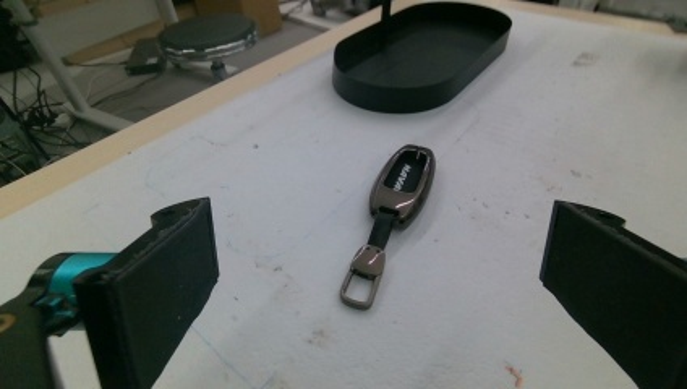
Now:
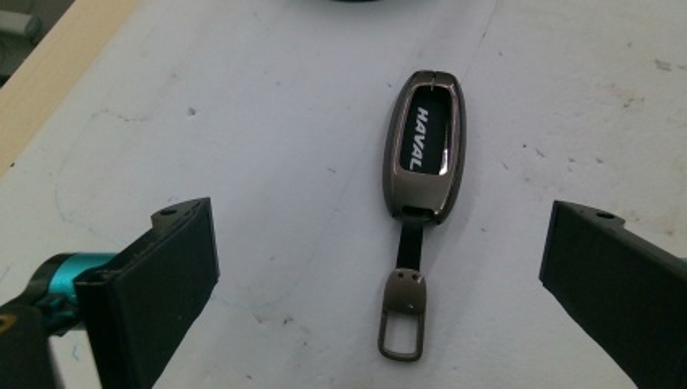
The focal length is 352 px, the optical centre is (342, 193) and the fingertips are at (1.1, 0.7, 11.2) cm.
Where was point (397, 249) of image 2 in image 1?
[369, 234]
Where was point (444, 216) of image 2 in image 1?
[408, 222]
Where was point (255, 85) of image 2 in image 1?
[302, 140]
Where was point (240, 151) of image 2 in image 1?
[279, 170]
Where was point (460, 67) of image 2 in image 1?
[439, 153]
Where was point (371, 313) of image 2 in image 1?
[341, 275]
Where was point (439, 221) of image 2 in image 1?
[403, 224]
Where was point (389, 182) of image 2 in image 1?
[374, 192]
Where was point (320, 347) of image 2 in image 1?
[296, 290]
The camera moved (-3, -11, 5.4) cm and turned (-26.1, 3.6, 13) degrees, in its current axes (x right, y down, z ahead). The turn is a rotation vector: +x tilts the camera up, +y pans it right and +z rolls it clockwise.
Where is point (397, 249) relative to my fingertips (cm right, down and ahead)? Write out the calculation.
Match in image 1: (369, 234)
Lens distortion: small
With the camera's turn undone = (369, 234) rotated by (26.1, -3.6, -13) degrees = (337, 65)
Disparity in y = 65 − 249 = -184 px
Pixels from centre = 65 − 193 = -128 px
Depth = (focal length × move down − pixels from centre × move ahead) / disparity = (352 × (-11) − (-128) × 5.4) / (-184) = (-3872 − (-691.2)) / (-184) = -3180.8 / (-184) = 17.3 cm
Right of the camera = (x − centre x) × depth / focal length = (397 − 342) × 17.3 / 352 = 2.7 cm
Down from the camera = (y − centre y) × depth / focal length = (249 − 193) × 17.3 / 352 = 2.8 cm
From the fingertips = (right, down, depth) − fingertips = (2.7, 2.8, 17.3) − (1.1, 0.7, 11.2) = (1.6, 2.1, 6.1) cm
Between the fingers? no
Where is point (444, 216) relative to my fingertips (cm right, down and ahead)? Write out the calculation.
Match in image 1: (408, 222)
Lens distortion: small
With the camera's turn undone = (408, 222) rotated by (26.1, -3.6, -13) degrees = (375, 42)
Disparity in y = 42 − 216 = -174 px
Pixels from centre = 42 − 193 = -151 px
Depth = (focal length × move down − pixels from centre × move ahead) / disparity = (352 × (-11) − (-151) × 5.4) / (-174) = (-3872 − (-815.4)) / (-174) = -3056.6 / (-174) = 17.6 cm
Right of the camera = (x − centre x) × depth / focal length = (444 − 342) × 17.6 / 352 = 5.1 cm
Down from the camera = (y − centre y) × depth / focal length = (216 − 193) × 17.6 / 352 = 1.2 cm
From the fingertips = (right, down, depth) − fingertips = (5.1, 1.2, 17.6) − (1.1, 0.7, 11.2) = (4.0, 0.5, 6.4) cm
Between the fingers? no
